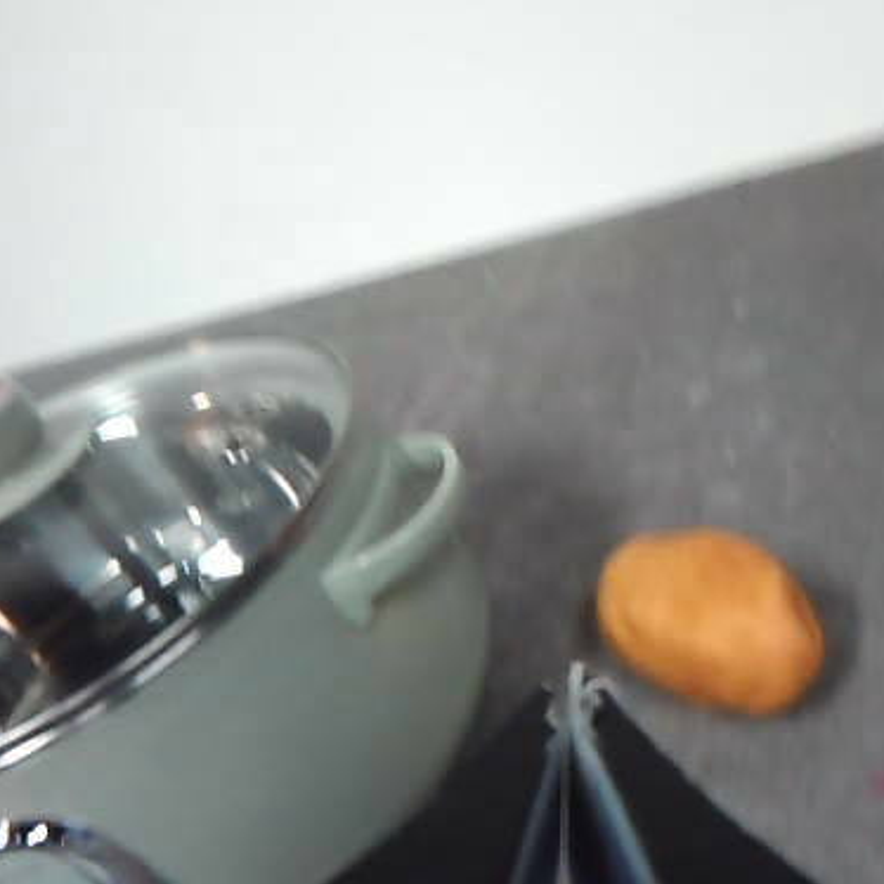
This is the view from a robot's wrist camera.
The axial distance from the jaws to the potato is 20 cm.
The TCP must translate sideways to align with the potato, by 5 cm right.
